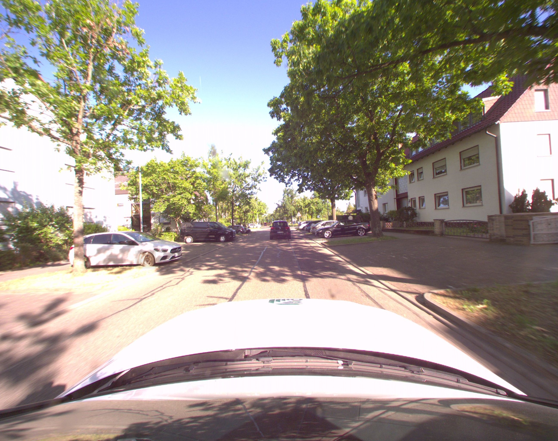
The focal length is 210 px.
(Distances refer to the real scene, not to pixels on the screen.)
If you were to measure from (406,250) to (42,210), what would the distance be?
59.4 ft

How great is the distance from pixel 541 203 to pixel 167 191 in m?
32.0

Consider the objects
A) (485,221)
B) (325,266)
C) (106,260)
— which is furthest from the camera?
(485,221)

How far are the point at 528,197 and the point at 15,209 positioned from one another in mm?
29512

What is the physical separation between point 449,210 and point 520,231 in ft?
35.1

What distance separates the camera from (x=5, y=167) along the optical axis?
10733 millimetres

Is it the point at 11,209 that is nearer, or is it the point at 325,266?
the point at 325,266

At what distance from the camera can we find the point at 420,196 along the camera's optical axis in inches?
819

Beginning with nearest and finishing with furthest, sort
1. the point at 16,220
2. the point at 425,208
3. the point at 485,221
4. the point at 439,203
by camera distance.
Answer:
the point at 485,221
the point at 16,220
the point at 439,203
the point at 425,208

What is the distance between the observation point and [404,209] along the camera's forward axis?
2158 centimetres

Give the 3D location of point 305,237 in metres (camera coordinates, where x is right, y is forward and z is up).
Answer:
(2.09, 19.48, -1.68)

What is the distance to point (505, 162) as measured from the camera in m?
13.0

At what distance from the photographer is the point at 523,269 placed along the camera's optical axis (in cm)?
493

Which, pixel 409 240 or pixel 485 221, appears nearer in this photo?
pixel 485 221

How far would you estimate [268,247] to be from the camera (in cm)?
1268

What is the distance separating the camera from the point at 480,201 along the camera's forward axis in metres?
15.0

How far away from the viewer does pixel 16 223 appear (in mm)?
10457

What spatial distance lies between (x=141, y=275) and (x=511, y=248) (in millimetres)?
12813

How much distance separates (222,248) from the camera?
1413cm

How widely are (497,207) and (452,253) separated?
10.3 m

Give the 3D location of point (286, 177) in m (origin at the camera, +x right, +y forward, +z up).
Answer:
(0.43, 22.85, 4.46)

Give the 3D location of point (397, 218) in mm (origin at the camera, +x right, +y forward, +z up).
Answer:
(11980, 21755, 68)

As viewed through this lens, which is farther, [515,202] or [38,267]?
[515,202]
